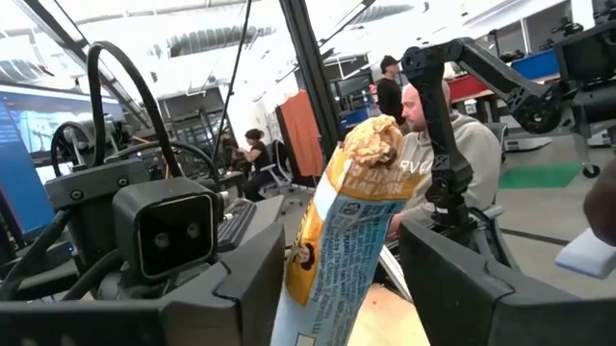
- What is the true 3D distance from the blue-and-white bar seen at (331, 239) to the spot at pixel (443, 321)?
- ~3.5 cm
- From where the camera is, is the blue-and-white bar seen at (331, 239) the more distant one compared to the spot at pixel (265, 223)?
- No
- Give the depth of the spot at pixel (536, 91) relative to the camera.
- 47.9 cm from the camera.
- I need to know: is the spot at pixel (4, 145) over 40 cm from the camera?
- Yes
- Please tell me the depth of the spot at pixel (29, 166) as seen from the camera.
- The depth is 83.0 cm.
